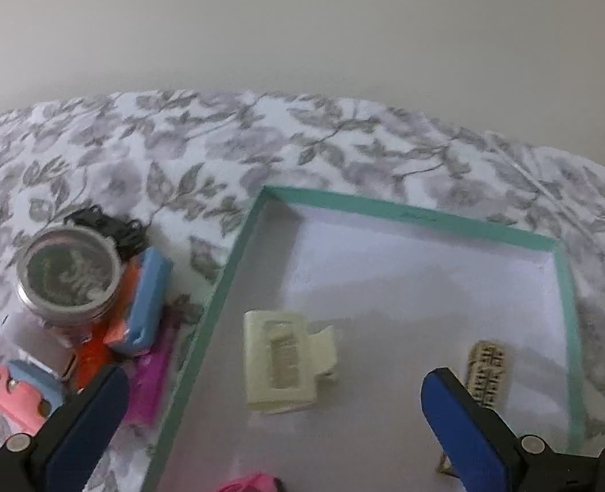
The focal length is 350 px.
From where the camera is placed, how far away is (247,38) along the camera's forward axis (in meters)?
0.366

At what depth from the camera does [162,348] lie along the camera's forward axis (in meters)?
0.198

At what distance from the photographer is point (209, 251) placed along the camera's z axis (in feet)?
0.827

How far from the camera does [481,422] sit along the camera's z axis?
7.3 cm

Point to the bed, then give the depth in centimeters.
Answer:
(82, 147), 35.2 centimeters

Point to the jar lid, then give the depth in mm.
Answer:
[70, 270], 183 mm

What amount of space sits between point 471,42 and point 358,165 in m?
0.202

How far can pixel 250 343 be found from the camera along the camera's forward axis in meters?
0.176

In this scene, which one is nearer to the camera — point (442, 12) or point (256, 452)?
point (256, 452)

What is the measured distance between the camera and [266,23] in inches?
13.74

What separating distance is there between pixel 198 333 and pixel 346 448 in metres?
0.103

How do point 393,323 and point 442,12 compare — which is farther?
point 442,12

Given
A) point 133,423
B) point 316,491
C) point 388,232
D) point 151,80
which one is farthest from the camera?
point 151,80

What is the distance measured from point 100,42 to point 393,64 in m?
0.406

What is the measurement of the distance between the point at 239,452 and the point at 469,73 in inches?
16.24

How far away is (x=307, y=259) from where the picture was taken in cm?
24.4

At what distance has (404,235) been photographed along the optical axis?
252 millimetres

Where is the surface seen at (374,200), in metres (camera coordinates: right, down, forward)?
(0.050, -0.032, 0.240)

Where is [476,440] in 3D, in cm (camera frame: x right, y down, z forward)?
(4.4, 4.7, 7.0)
